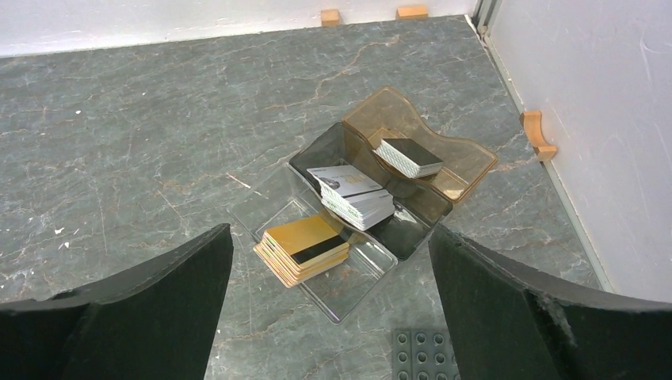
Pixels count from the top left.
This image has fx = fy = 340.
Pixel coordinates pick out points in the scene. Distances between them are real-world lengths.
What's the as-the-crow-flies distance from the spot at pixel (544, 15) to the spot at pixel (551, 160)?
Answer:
About 204 mm.
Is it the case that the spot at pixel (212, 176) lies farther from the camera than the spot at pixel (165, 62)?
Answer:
No.
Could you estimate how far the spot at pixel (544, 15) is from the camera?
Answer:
About 476 mm.
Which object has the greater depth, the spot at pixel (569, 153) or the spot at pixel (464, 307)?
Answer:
The spot at pixel (569, 153).
